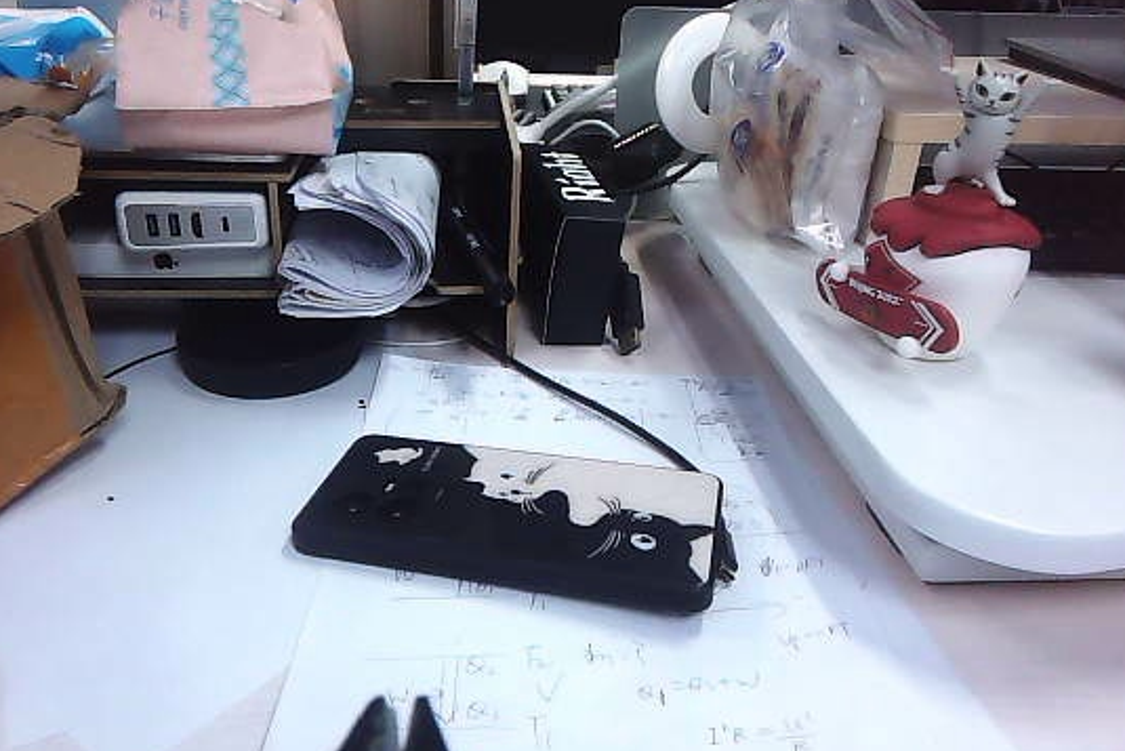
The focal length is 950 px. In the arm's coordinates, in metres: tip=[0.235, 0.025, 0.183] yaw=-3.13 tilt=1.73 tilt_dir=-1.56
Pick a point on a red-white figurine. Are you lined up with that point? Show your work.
Red-white figurine: pixel (926, 268)
Going straight down, the gripper lands: below the picture
Error right in the picture ≈ 0.177 m
Error up in the picture ≈ 0.297 m
Picture right, in the arm's axes = (cos(yaw), sin(yaw)) = (cos(-3.13), sin(-3.13)) = (-1.000, -0.012)
Picture up, in the arm's axes = (-sin(yaw), cos(yaw)) = (0.012, -1.000)
Move = error right · picture right + error up · picture up = 0.177 · (-1.000, -0.012) + 0.297 · (0.012, -1.000) = (-0.173, -0.299) m
Goal = tip + move = (0.235, 0.025) + (-0.173, -0.299) = (0.062, -0.274) m
Distance to move = √((-0.173)² + (-0.299)²) = 0.345 m
Lined up (within 0.02 m)? 0.345 ≥ 0.02, so no
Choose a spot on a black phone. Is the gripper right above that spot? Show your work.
Black phone: pixel (516, 518)
Going straight down, the gripper lands: below the picture
Error right in the picture ≈ 0.015 m
Error up in the picture ≈ 0.255 m
Picture right, in the arm's axes = (cos(yaw), sin(yaw)) = (cos(-3.13), sin(-3.13)) = (-1.000, -0.012)
Picture up, in the arm's axes = (-sin(yaw), cos(yaw)) = (0.012, -1.000)
Move = error right · picture right + error up · picture up = 0.015 · (-1.000, -0.012) + 0.255 · (0.012, -1.000) = (-0.012, -0.255) m
Goal = tip + move = (0.235, 0.025) + (-0.012, -0.255) = (0.223, -0.230) m
Distance to move = √((-0.012)² + (-0.255)²) = 0.255 m
Lined up (within 0.02 m)? 0.255 ≥ 0.02, so no
